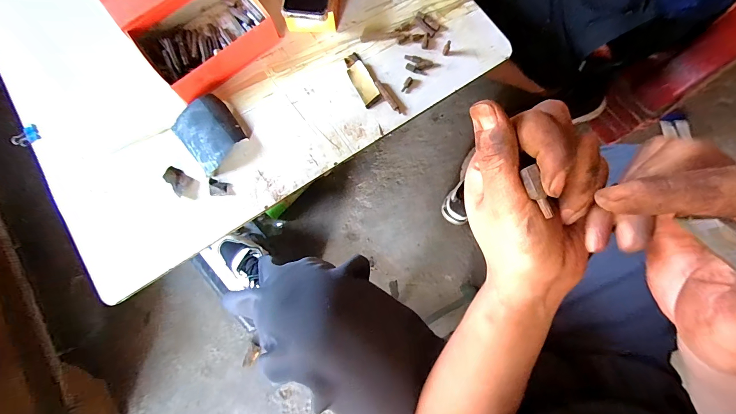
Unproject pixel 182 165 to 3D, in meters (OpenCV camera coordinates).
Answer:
(-0.305, -0.069, 0.535)

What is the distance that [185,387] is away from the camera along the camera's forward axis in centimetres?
87.9

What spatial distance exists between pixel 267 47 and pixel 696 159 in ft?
1.994

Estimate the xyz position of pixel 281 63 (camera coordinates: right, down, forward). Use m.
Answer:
(-0.153, -0.256, 0.581)

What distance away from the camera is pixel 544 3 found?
0.690m

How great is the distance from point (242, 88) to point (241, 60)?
0.165 feet

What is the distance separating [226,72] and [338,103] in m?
0.201

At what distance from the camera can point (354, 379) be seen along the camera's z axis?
0.310 metres

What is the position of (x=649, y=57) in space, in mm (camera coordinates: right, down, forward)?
(647, -343, 761)

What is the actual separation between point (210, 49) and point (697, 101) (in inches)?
54.90

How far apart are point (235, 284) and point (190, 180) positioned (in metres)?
0.272

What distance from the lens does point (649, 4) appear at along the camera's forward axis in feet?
1.904

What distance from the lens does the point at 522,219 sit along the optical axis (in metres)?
0.178

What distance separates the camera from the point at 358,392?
1.030 ft

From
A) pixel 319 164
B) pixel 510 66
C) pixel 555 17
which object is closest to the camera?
pixel 319 164

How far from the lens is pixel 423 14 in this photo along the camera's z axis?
1.943ft

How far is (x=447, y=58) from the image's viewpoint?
577 millimetres

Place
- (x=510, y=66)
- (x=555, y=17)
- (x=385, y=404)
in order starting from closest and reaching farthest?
(x=385, y=404) → (x=555, y=17) → (x=510, y=66)

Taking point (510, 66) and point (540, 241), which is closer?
point (540, 241)

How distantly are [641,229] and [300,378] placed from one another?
0.878ft

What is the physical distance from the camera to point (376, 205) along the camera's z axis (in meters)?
0.978

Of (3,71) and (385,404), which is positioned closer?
(385,404)
